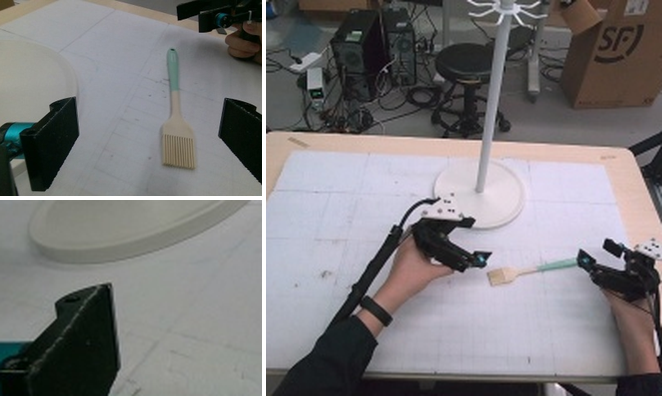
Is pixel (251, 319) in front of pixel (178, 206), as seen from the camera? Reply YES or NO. YES
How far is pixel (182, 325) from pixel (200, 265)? Straight line: 51 millimetres.
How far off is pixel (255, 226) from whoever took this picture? Roughly 244 millimetres.
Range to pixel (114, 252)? About 272 millimetres.
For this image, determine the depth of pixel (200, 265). I'd estimate 233 millimetres.
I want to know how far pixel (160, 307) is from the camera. 217 millimetres or so.
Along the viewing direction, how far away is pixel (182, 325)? It's about 198 millimetres away.
